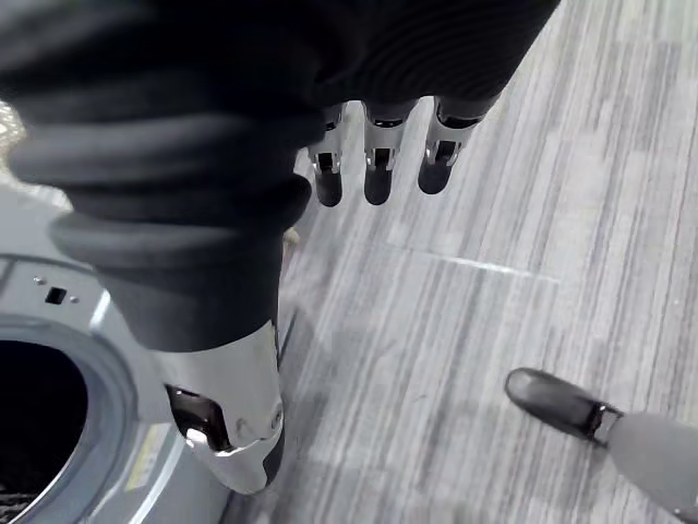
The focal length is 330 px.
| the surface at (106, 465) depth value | 43.7 centimeters |
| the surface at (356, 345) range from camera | 66.5 centimeters |
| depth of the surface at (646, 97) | 58.6 centimeters |
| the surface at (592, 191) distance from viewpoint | 57.5 centimeters |
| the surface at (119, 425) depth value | 43.5 centimeters |
